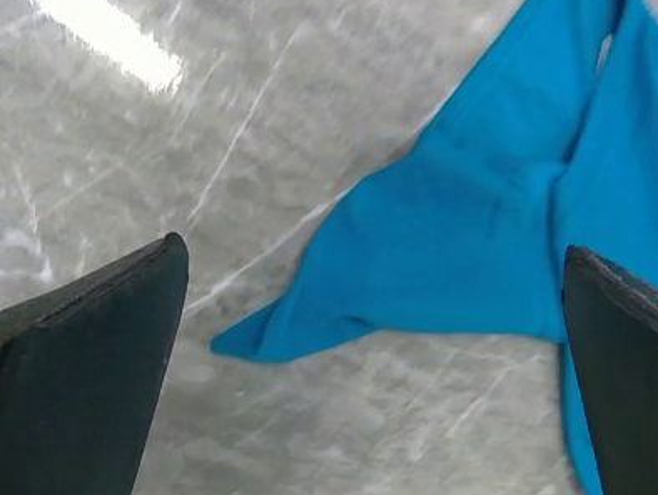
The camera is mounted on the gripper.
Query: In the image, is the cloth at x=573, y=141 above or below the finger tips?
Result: Above.
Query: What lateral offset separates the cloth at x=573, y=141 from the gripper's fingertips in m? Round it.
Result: 0.10 m right.
